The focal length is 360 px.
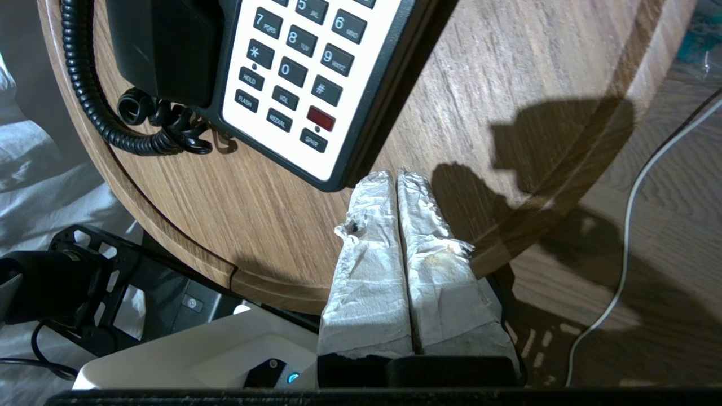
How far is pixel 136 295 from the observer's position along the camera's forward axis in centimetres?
47.5

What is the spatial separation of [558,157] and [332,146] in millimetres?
111

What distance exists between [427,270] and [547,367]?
0.880 metres

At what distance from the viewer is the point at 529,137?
180 mm

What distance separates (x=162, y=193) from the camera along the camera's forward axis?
27.8cm

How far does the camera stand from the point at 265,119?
0.633 feet

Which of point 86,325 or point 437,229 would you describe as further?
point 86,325

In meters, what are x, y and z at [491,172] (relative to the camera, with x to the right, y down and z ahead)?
(0.068, -0.017, 0.190)

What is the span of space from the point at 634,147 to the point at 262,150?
70.8 centimetres

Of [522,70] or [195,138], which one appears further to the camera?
[195,138]

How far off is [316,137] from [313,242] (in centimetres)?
8.1

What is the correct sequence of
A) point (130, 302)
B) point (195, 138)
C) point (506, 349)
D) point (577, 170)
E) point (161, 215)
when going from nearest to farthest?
point (506, 349), point (577, 170), point (195, 138), point (161, 215), point (130, 302)

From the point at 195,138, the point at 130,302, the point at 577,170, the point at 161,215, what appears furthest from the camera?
the point at 130,302

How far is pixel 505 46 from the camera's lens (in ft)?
0.571

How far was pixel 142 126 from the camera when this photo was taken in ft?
0.876

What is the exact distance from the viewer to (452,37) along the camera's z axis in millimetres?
180

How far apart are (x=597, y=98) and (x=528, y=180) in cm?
4.8

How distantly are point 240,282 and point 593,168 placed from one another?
22.8 centimetres

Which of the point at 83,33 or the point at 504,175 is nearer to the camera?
the point at 504,175

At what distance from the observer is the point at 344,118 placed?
0.172 metres

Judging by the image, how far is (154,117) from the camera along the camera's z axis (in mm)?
204

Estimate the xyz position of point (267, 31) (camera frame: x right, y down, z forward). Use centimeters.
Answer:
(-4.5, -8.2, 17.2)

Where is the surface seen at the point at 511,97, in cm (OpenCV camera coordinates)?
(7.4, -5.3, 17.9)
